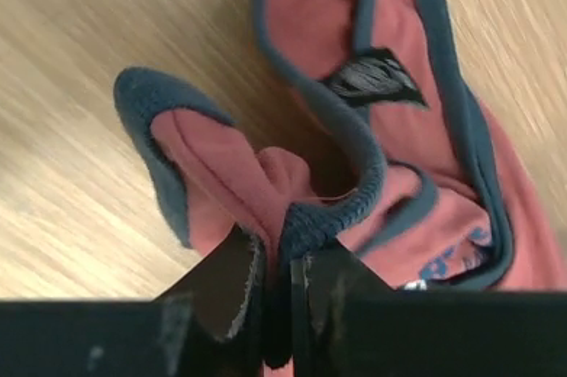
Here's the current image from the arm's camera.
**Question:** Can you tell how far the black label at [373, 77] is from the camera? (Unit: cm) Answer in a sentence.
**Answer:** Looking through the camera, the black label at [373, 77] is about 29 centimeters away.

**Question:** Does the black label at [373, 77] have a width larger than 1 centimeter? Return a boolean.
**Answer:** True

